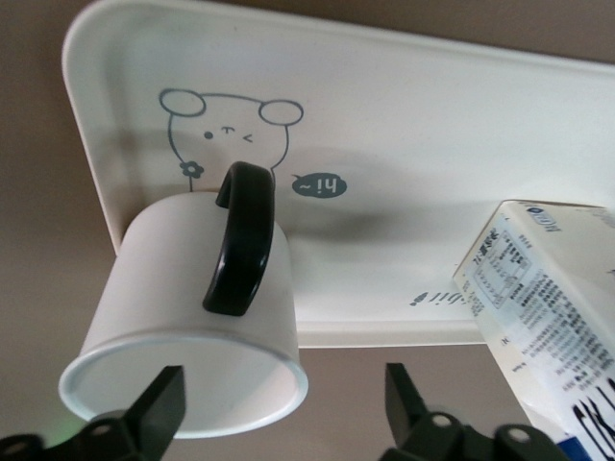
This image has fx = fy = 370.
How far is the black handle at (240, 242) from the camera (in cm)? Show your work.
Physical size ≈ 5.6 cm
Edges: (231, 315), (251, 165)
Size in the image = √((251 - 231)² + (315 - 165)²) = 151 px
Distance from the camera = focal length × physical size / size in the image = 370 × 5.6 / 151 = 13.7 cm
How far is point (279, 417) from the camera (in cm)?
17.5
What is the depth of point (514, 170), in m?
0.20
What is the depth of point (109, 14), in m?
0.13
